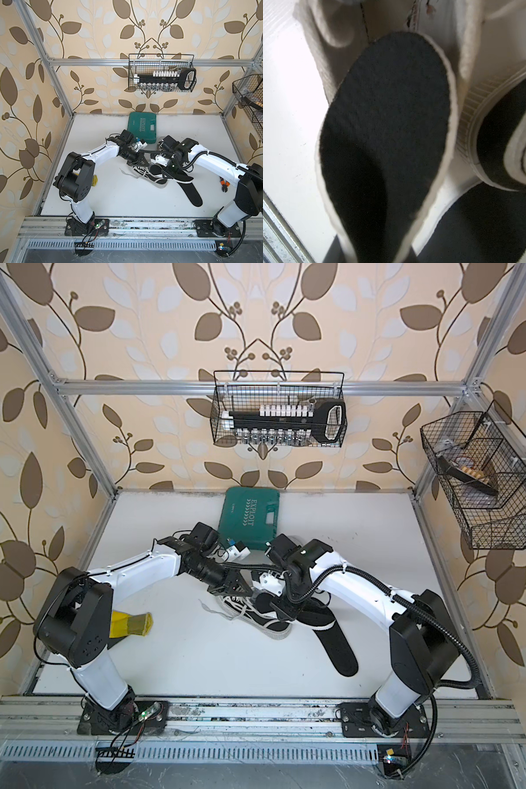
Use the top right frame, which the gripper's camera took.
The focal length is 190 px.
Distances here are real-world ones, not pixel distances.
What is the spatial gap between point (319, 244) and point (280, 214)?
0.061 m

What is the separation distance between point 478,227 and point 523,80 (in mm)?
135

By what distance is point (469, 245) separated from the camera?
203 millimetres

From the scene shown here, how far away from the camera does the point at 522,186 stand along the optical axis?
0.414ft

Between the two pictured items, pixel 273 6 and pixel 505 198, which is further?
pixel 505 198

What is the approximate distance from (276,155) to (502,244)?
24.7cm

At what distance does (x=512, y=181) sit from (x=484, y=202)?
77mm

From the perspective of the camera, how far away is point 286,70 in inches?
6.79

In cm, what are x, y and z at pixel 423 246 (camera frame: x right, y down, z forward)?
(2.9, 11.5, 21.2)

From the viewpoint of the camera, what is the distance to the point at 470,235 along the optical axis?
20.0cm

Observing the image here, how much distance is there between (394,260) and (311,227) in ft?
0.656

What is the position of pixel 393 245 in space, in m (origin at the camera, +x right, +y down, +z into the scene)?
(-0.001, 0.034, 0.062)

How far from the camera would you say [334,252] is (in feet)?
0.238

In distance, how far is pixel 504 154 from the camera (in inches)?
4.63

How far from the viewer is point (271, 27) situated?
0.533 ft

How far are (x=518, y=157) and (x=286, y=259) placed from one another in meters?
0.283

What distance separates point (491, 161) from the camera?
126mm

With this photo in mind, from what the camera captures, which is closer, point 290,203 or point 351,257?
point 351,257

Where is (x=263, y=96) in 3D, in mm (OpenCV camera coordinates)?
(-136, -34, 180)

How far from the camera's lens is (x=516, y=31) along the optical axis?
159 millimetres

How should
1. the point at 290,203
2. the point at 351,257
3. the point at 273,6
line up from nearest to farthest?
1. the point at 351,257
2. the point at 273,6
3. the point at 290,203

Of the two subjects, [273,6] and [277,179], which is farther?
[277,179]

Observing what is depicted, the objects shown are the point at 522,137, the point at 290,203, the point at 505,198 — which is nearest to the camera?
the point at 522,137
